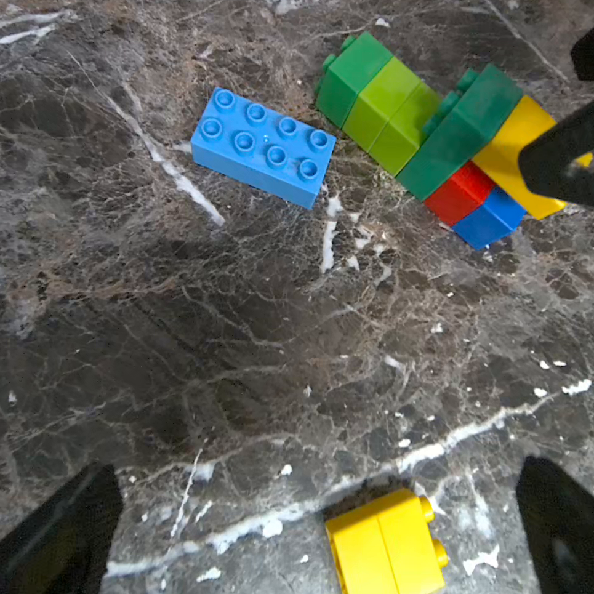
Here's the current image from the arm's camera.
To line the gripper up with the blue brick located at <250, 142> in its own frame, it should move 2.9 centimetres to the left and 4.0 centimetres up.
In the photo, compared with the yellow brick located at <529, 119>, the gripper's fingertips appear lower.
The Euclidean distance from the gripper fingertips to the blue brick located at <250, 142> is 14.0 centimetres.
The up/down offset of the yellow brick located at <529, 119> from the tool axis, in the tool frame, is 5.3 centimetres up.
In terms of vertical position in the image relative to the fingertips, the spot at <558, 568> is further down.
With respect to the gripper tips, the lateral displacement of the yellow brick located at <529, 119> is 9.1 centimetres to the right.
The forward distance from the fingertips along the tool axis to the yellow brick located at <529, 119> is 11.4 centimetres.
